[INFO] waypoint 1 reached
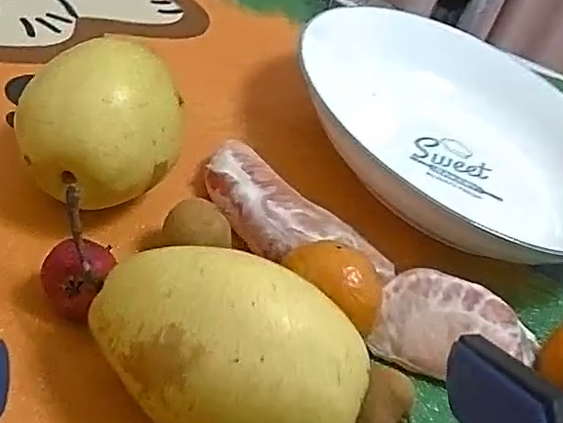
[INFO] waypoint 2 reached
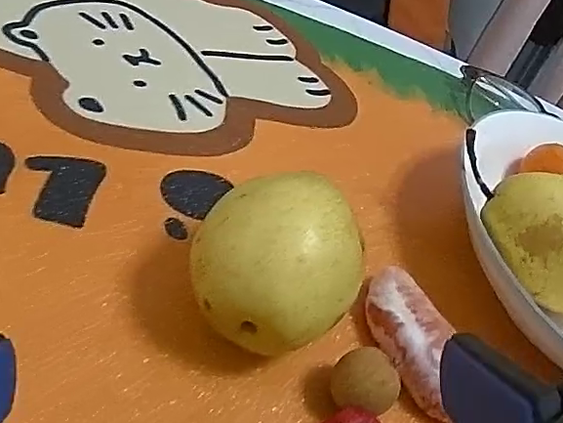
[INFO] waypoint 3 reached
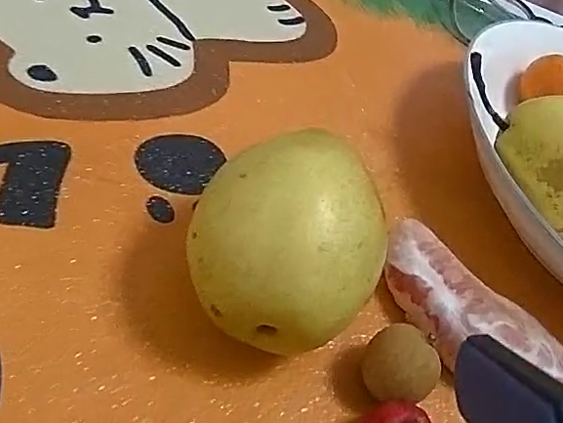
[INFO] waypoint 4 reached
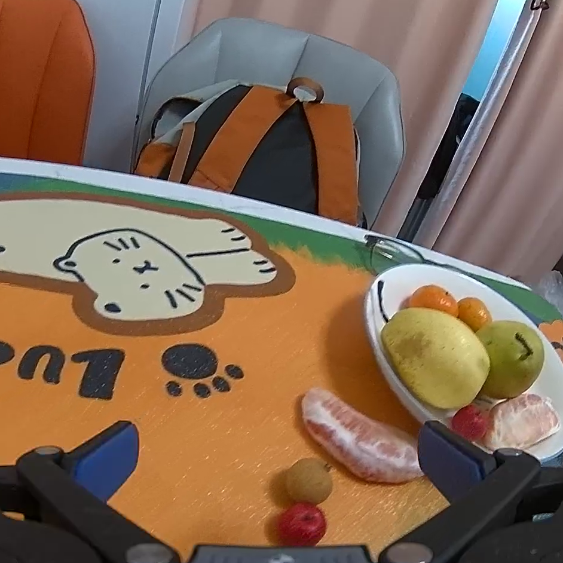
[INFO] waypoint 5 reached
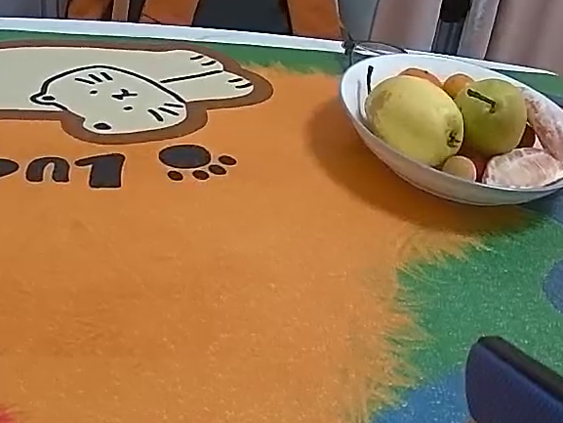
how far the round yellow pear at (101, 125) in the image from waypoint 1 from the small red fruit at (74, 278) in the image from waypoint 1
About 0.054 metres, straight-line.
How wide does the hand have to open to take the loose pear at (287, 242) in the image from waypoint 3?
Somewhere near 0.063 metres.
